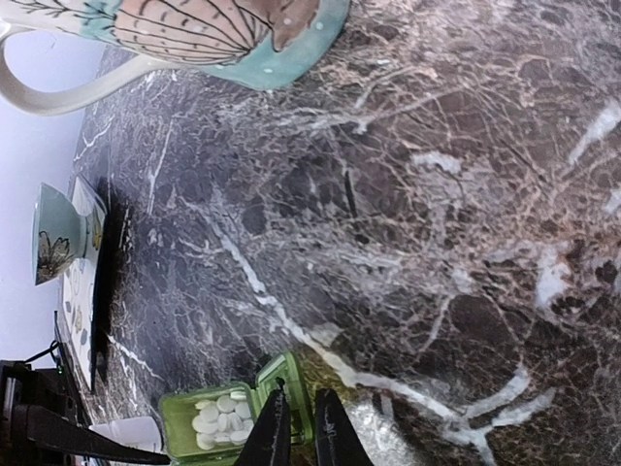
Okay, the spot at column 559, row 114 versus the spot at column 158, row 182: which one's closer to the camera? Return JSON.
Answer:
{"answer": "spot at column 559, row 114"}
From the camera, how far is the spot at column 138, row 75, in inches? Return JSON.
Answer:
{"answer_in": 5.0}
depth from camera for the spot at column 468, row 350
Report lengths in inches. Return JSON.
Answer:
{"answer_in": 3.1}
